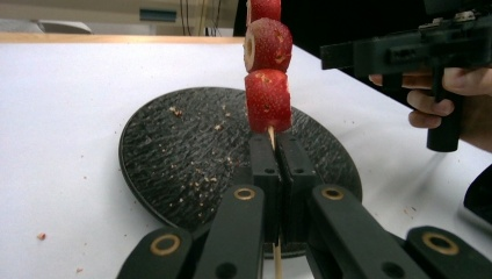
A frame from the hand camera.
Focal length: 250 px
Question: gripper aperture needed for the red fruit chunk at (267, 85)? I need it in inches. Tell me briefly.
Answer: Best guess: 0.8 inches.

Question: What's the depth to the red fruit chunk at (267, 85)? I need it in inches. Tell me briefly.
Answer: Its depth is about 4.2 inches.

